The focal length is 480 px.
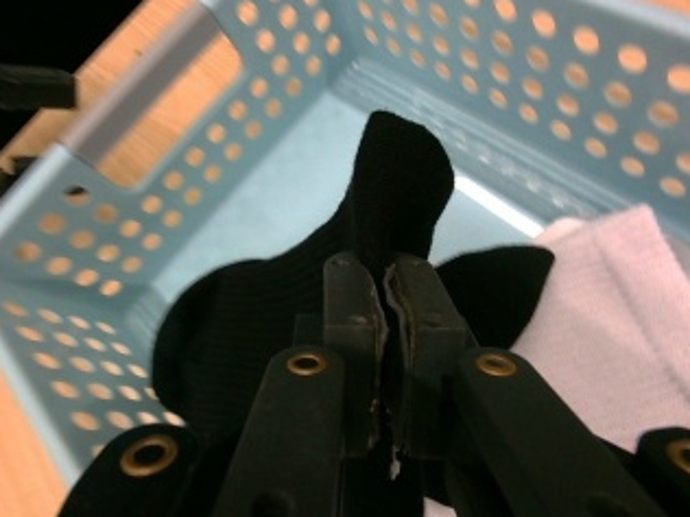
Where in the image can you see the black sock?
[396,182]

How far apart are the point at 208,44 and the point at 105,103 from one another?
0.048m

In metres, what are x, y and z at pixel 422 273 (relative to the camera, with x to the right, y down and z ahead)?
(0.016, 0.003, 0.097)

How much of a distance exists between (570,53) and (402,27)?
8.0 centimetres

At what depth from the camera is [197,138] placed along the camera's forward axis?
214 millimetres

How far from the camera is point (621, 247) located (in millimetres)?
164

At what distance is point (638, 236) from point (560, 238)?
0.085 ft

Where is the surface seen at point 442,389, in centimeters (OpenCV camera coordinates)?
(1.6, 2.2, 7.8)

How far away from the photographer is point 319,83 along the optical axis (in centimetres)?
24.8

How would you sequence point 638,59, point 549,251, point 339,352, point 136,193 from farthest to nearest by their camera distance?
point 136,193 → point 549,251 → point 638,59 → point 339,352

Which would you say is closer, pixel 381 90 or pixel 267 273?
pixel 267 273

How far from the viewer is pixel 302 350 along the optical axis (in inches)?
2.98

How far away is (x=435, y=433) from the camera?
80 mm

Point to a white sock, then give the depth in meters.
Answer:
[638, 315], 0.158 meters

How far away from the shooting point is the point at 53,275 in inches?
7.90

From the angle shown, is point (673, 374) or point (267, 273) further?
point (267, 273)

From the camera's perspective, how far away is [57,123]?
0.319m

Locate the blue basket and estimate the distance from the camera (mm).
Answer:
(12, 260), 184 mm

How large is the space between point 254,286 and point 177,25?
0.363 ft

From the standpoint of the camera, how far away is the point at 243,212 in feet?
0.802
